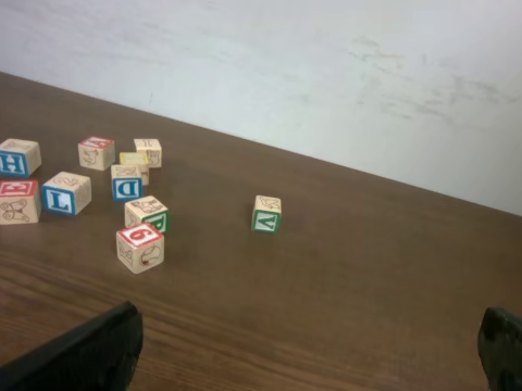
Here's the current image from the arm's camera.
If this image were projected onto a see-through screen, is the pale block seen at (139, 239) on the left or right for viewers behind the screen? Right
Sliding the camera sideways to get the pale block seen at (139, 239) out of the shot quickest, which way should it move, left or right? Right
